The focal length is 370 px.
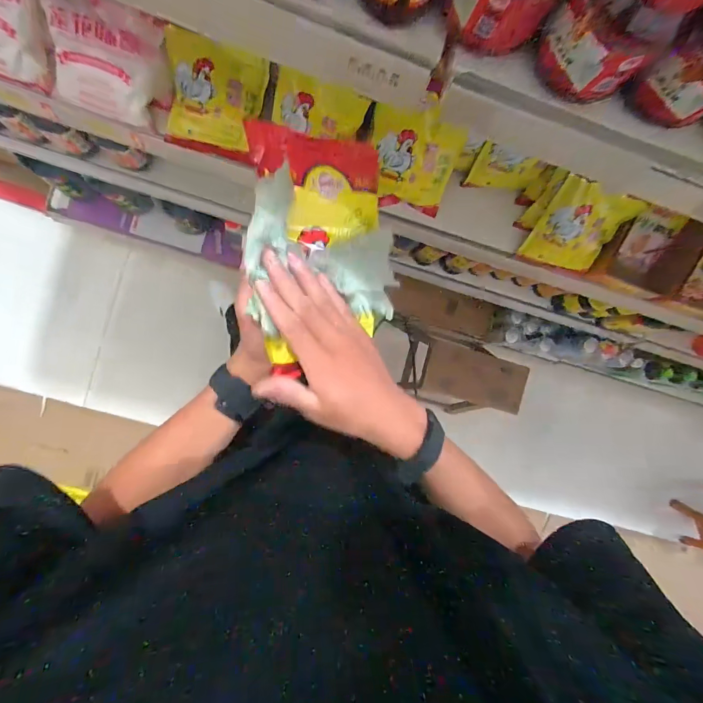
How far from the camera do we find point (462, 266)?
94.0cm

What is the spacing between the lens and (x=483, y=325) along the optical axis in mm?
1312

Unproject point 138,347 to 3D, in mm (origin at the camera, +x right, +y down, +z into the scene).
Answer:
(-801, -17, 1378)

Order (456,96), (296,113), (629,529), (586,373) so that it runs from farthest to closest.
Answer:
(629,529) > (586,373) > (296,113) > (456,96)

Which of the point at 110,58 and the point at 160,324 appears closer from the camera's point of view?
the point at 110,58

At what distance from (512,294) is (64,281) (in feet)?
4.96

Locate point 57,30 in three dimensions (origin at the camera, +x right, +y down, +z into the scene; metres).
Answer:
(-0.396, -0.433, 0.495)

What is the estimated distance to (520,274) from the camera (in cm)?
100.5

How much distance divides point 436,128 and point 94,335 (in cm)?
134.7

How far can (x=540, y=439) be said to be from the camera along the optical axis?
169.4 cm

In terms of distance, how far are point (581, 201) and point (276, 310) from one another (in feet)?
1.86

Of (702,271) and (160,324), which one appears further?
(160,324)

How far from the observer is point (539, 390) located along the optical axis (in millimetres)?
1531

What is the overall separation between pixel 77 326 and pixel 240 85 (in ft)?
3.83

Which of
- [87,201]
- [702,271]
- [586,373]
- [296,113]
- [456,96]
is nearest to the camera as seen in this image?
[456,96]

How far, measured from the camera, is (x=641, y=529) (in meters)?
1.97

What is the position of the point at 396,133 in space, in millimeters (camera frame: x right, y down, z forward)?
(69, -332, 559)

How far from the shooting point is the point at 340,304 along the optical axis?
31.8 centimetres

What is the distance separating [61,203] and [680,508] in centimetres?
293.5

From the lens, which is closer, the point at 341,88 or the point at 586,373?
the point at 341,88

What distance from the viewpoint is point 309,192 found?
30.8 cm

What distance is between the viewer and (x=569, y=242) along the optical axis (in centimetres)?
66.0

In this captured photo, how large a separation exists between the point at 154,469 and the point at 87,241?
1264 millimetres
